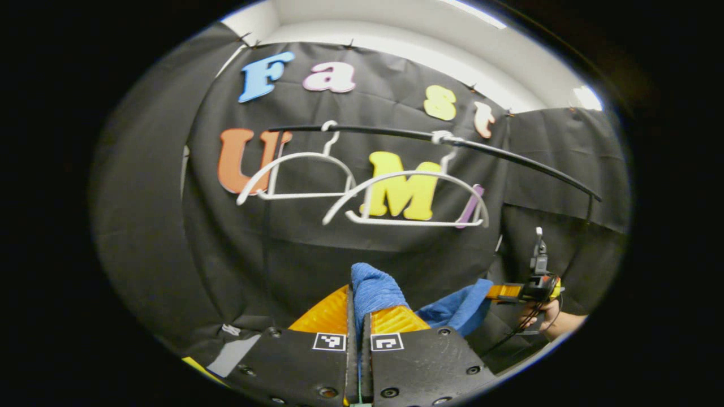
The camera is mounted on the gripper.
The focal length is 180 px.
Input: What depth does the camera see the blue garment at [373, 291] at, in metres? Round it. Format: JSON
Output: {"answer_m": 0.12}
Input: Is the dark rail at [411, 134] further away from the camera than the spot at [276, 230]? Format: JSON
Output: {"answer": false}
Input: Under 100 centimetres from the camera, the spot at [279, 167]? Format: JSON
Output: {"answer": true}
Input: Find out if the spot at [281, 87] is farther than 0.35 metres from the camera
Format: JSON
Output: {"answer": true}
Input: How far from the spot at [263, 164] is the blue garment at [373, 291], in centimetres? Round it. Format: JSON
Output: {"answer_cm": 63}
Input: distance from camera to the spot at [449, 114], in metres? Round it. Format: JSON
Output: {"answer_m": 0.70}
